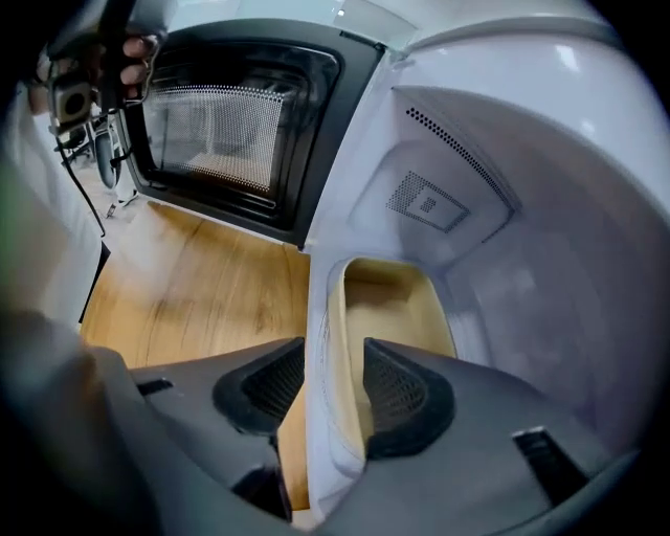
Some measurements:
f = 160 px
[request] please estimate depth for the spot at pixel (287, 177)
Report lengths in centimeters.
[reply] 13.7 centimeters.
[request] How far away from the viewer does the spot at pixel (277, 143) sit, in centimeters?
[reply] 11.2 centimeters.
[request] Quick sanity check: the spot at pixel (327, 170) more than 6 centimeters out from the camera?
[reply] Yes.
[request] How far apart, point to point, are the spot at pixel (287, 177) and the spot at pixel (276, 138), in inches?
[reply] 1.4 inches.
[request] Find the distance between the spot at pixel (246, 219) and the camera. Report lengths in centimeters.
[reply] 17.0 centimeters.
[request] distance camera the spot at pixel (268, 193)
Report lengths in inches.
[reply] 6.1 inches.
